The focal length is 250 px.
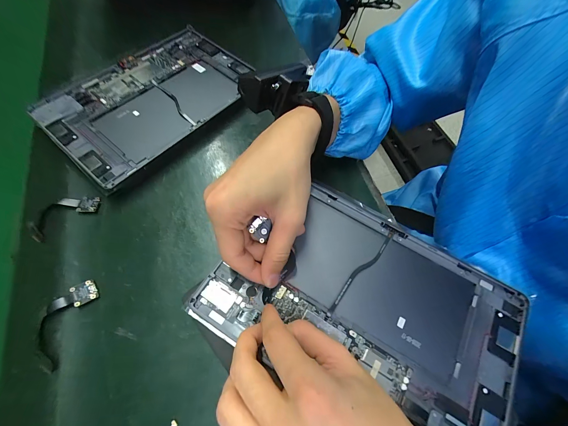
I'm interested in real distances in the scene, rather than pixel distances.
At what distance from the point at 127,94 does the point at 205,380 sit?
0.353m

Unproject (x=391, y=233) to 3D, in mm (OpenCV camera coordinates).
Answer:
(109, 21, 250)

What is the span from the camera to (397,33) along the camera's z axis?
0.275 metres

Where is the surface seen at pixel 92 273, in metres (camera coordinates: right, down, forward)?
(-0.189, 0.060, 0.244)

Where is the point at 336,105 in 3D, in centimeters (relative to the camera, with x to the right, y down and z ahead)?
(5.2, -10.6, 24.6)

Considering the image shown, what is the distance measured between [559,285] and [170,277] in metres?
0.356

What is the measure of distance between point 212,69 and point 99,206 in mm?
245

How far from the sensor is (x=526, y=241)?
0.793 ft

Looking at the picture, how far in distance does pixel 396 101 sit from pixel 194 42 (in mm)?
317

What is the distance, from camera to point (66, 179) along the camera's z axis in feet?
0.932

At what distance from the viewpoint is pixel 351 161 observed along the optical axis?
326 mm

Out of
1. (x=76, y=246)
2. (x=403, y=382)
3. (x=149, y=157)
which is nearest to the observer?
(x=403, y=382)

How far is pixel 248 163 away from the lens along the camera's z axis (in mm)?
188

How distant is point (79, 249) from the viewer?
0.252 m

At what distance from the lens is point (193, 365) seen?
0.216 meters

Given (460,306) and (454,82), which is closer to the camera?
(460,306)

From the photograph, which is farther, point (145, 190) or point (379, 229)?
point (145, 190)

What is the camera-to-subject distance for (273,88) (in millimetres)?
228

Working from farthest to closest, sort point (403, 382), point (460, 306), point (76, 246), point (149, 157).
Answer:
point (149, 157) > point (76, 246) > point (460, 306) > point (403, 382)

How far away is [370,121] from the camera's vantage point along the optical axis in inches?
10.49

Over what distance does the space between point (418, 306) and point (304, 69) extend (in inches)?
10.02

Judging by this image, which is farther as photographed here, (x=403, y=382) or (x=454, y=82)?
(x=454, y=82)

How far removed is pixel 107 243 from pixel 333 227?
0.237 metres
